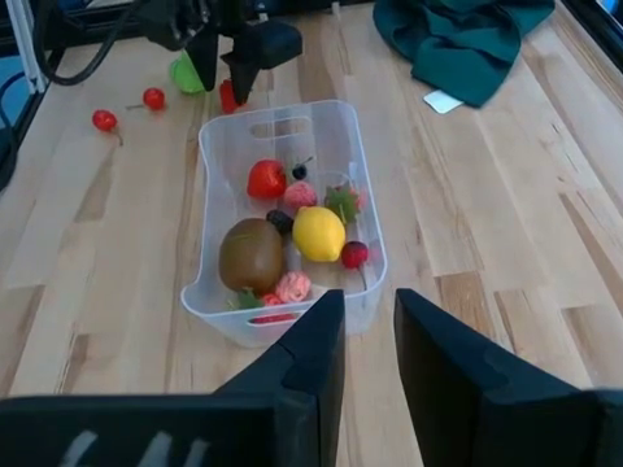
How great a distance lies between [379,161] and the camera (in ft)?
1.456

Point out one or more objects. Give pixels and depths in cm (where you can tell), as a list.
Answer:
- yellow lemon (318, 234): 34.3 cm
- clear tupperware (340, 130)
- brown kiwi (251, 256): 33.0 cm

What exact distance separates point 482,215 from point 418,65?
24.8 centimetres

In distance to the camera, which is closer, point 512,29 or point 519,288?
point 519,288

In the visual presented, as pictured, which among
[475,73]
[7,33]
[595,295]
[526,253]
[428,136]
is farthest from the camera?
[7,33]

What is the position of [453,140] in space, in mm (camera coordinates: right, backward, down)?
(155, -449, -101)

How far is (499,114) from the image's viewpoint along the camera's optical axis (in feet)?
1.527

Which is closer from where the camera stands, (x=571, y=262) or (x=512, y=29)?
(x=571, y=262)

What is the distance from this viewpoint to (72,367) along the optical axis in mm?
350

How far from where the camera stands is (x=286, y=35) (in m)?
0.406

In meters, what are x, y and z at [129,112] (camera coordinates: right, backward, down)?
(-0.232, -0.545, -0.155)

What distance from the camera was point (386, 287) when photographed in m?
0.358

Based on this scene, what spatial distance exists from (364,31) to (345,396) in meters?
0.505

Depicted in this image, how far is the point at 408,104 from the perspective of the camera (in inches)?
19.41

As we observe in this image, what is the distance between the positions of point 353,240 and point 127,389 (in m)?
0.216

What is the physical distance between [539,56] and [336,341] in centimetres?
58.6

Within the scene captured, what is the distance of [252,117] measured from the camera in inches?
15.72

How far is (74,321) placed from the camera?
375mm
